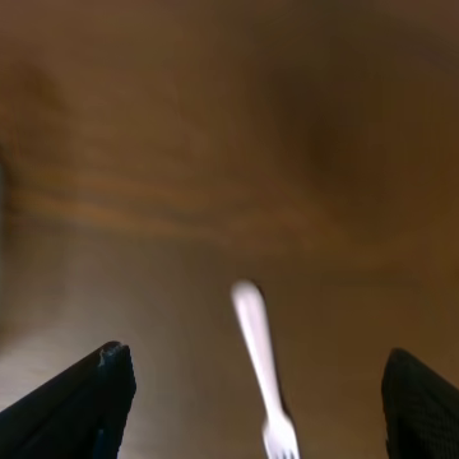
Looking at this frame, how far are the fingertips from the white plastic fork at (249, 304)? 23.9 cm
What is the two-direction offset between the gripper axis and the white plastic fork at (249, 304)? left: 0.4 cm / down: 12.3 cm
